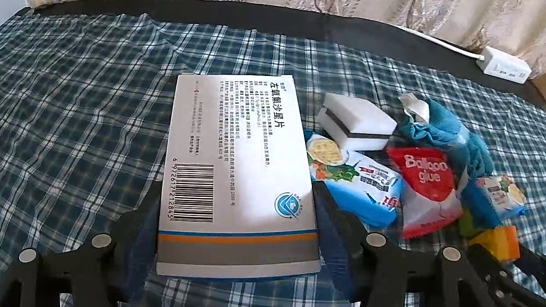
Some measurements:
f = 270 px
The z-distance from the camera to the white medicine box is 110 millimeters.
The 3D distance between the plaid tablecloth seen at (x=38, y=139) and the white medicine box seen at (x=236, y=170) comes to 206 millimeters.
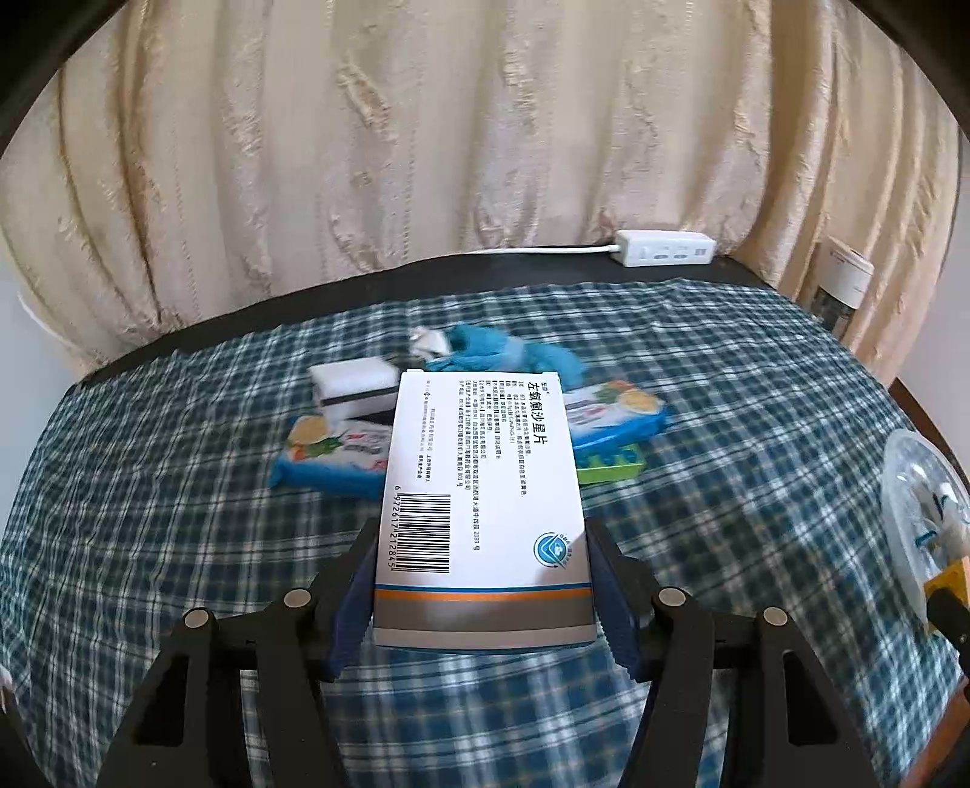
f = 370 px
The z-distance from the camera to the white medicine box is 112 millimeters.
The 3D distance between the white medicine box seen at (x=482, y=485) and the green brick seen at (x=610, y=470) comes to 118 millimeters.
